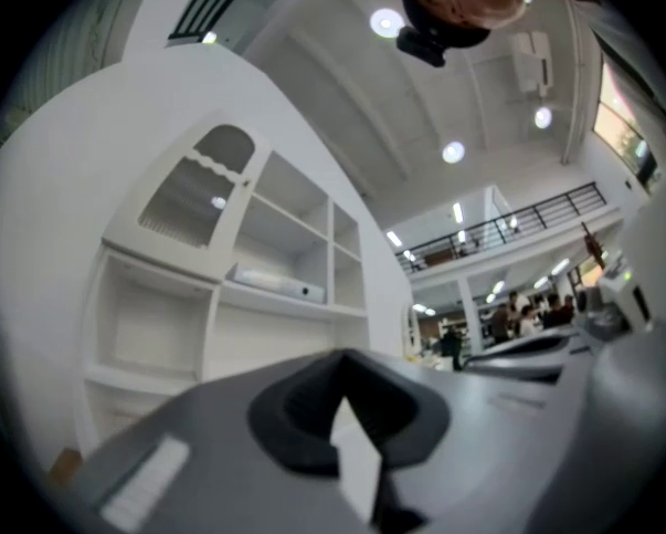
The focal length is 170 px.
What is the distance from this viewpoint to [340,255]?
35.11 inches

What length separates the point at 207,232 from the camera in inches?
14.11

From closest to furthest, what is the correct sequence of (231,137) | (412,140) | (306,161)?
(231,137)
(306,161)
(412,140)

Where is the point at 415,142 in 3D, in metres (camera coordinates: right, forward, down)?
(2.562, 4.177, -3.969)

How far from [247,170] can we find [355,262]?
2.289 ft

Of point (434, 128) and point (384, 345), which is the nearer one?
point (384, 345)

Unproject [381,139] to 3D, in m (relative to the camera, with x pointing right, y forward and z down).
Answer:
(1.442, 4.254, -3.907)

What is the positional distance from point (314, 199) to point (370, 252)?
101.8 cm

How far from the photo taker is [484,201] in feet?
14.56

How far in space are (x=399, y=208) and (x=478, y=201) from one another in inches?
116.63

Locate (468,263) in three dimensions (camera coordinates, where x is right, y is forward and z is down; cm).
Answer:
(352.7, 357.6, -9.4)

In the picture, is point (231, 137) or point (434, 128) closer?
point (231, 137)

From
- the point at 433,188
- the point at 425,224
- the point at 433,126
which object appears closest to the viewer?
the point at 433,126

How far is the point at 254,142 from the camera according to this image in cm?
55.3

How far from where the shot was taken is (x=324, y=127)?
3.98m

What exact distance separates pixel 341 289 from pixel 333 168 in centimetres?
144.0

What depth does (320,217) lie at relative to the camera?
87.6cm

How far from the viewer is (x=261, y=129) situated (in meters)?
0.97

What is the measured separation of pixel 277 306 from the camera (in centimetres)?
57.6

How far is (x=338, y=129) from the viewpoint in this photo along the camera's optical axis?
4.04 m

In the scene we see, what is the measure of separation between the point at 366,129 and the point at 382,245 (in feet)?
13.65

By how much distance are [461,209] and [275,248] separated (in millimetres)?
6641

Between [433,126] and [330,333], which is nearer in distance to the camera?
[330,333]
